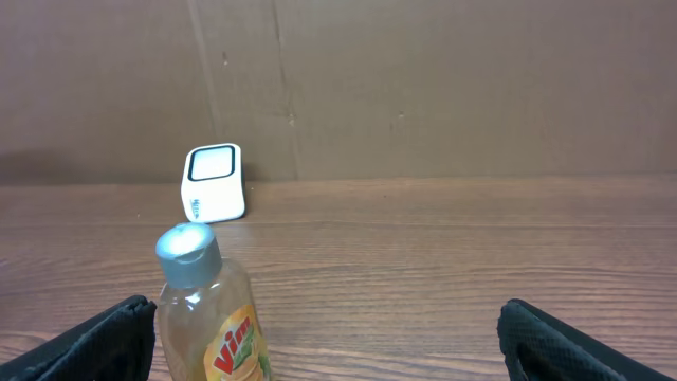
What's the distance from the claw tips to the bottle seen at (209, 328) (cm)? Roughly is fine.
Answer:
~13 cm
